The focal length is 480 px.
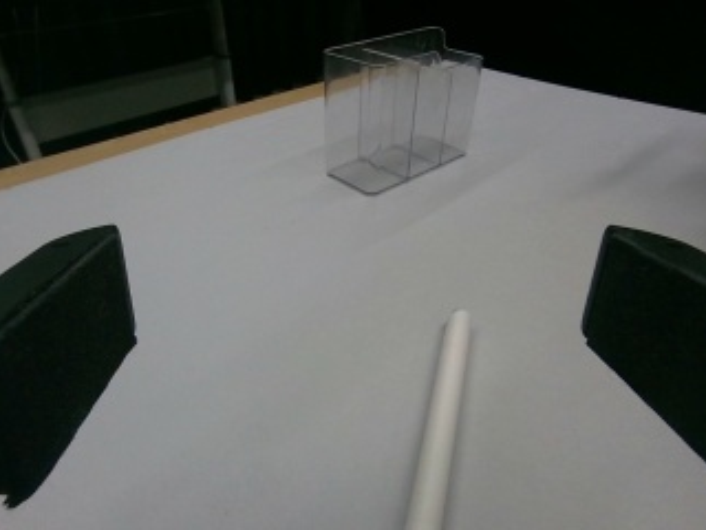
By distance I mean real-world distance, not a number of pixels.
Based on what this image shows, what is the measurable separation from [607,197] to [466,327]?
8.60 inches

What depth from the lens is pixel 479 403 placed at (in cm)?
22.4

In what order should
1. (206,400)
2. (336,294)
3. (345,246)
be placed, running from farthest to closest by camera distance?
1. (345,246)
2. (336,294)
3. (206,400)

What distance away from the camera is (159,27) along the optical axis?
183.4 centimetres

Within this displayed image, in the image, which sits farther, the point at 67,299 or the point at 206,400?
the point at 206,400

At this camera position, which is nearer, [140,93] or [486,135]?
[486,135]

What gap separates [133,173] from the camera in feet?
1.36

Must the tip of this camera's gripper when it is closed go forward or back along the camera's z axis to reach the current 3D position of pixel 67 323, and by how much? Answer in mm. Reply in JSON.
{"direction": "back", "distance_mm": 45}

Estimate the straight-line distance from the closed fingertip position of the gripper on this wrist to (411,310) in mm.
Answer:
167

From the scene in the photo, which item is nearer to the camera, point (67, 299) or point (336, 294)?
point (67, 299)

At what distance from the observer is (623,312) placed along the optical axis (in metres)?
0.08

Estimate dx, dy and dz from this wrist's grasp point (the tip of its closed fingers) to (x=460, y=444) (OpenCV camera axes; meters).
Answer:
(0.042, 0.070, 0.093)

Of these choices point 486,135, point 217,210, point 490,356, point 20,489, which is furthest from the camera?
point 486,135

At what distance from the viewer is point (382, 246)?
33.0 centimetres

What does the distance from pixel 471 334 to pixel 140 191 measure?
0.29m

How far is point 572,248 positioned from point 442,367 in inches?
6.24

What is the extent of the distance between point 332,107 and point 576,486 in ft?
0.98

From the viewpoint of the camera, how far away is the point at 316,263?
313mm

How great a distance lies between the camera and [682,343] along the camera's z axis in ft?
0.24

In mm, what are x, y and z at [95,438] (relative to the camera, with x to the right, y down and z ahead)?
(-113, 76, 202)

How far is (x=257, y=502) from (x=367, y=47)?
13.49 inches

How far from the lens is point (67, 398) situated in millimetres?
68

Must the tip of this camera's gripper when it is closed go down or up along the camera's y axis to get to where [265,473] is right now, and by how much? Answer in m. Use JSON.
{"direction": "down", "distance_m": 0.078}

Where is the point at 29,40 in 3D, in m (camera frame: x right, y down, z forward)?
(-1.126, -0.781, 1.580)

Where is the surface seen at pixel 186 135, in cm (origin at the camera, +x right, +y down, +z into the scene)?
(-17.5, -13.6, 49.2)

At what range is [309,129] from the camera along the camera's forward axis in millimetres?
507

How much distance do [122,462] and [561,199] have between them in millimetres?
351
